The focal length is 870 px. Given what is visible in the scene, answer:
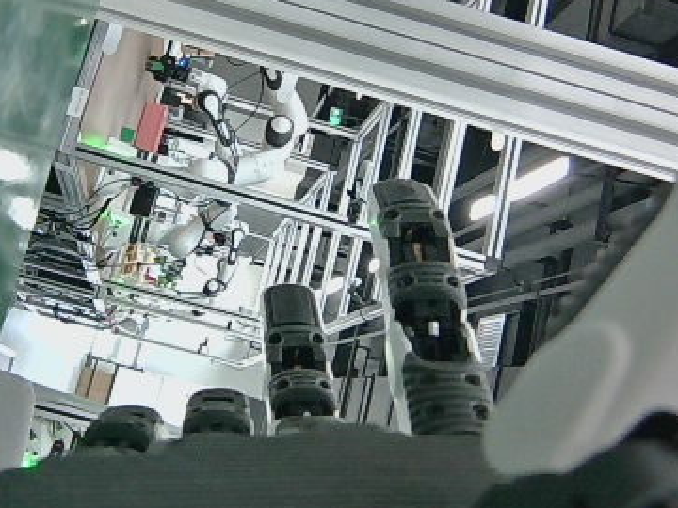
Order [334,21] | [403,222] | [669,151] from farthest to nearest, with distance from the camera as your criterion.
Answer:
[669,151], [334,21], [403,222]

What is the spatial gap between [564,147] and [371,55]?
12.9 centimetres

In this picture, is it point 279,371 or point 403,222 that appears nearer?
point 403,222

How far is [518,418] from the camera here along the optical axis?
0.284ft

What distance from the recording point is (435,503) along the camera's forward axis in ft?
0.325

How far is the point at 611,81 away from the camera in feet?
1.749

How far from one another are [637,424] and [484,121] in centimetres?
46.2

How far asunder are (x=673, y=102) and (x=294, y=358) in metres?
0.389

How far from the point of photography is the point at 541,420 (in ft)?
0.275

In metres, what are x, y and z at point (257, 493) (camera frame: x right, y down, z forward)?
(-0.009, 0.027, 0.098)

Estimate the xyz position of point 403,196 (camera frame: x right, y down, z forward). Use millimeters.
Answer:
(16, -14, 222)

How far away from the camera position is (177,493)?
0.097 m

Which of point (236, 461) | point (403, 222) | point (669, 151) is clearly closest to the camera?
point (236, 461)

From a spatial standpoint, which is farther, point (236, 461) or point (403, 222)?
point (403, 222)

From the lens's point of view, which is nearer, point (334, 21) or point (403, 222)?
point (403, 222)

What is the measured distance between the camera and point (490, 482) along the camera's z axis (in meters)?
0.104

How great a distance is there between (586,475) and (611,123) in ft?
1.589

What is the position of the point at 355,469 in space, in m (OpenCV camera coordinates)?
(0.002, 0.025, 0.105)

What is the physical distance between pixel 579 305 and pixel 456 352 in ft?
0.383

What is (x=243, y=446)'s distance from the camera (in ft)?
0.366

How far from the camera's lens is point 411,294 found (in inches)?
8.20

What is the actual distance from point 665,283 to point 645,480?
0.018m

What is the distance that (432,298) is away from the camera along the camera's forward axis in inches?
8.19
